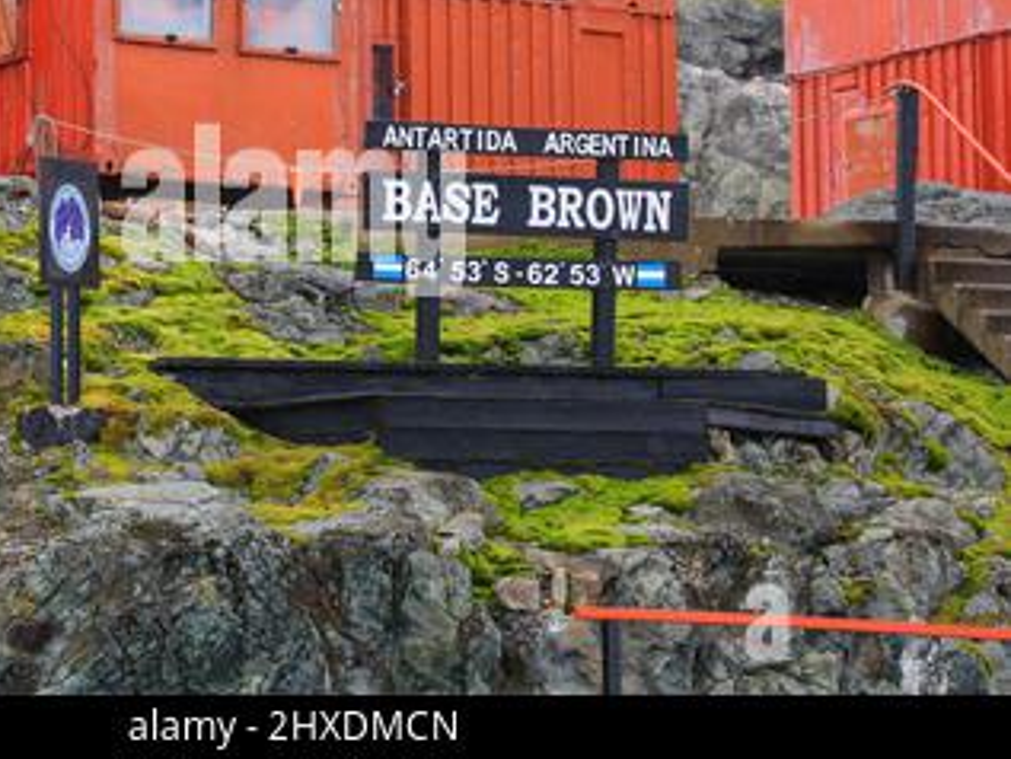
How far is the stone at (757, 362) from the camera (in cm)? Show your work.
Opposite edges: (736, 365), (782, 366)
Real size ≈ 32.0 cm
Size in the image = √((782 − 736)² + (366 − 365)²) = 46 px
Focal length ≈ 3250 px
Distance = focal length × real size ÷ size in the image = 3250 × 32.0 ÷ 46 = 2260.9 cm
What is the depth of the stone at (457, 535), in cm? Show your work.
Opposite edges: (435, 533), (486, 533)
Real size ≈ 28.6 cm
Size in the image = 486 − 435 = 51 px
Distance = focal length × real size ÷ size in the image = 3250 × 28.6 ÷ 51 = 1822.5 cm
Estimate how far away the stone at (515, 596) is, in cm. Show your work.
Opposite edges: (494, 593), (542, 593)
Real size ≈ 25.8 cm
Size in the image = 542 − 494 = 48 px
Distance = focal length × real size ÷ size in the image = 3250 × 25.8 ÷ 48 = 1746.9 cm
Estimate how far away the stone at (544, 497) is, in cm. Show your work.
Opposite edges: (517, 501), (578, 489)
Real size ≈ 37.4 cm
Size in the image = √((578 − 517)² + (501 − 489)²) = 62 px
Distance = focal length × real size ÷ size in the image = 3250 × 37.4 ÷ 62 = 1960.5 cm
